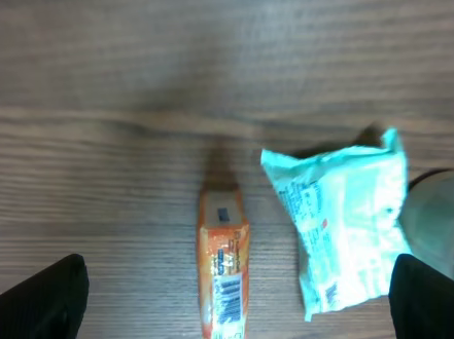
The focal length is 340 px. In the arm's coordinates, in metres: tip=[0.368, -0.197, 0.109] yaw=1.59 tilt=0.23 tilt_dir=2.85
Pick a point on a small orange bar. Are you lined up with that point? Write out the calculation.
Small orange bar: at (224, 267)
Where the gripper would land: (219, 164)
Gap right in the image ≈ 0.002 m
Gap up in the image ≈ -0.038 m
Image right, in the arm's axes = (cos(yaw), sin(yaw)) = (cos(1.59), sin(1.59)) = (-0.019, 1.000)
Image up, in the arm's axes = (-sin(yaw), cos(yaw)) = (-1.000, -0.019)
Move = gap right × image right + gap up × image up = 0.002 × (-0.019, 1.000) + (-0.038) × (-1.000, -0.019) = (0.038, 0.003) m
Target = tip + move = (0.368, -0.197) + (0.038, 0.003) = (0.406, -0.194) m
Distance to move = √(0.038² + 0.003²) = 0.038 m
Lined up (within 0.02 m)? 0.038 ≥ 0.02, so no
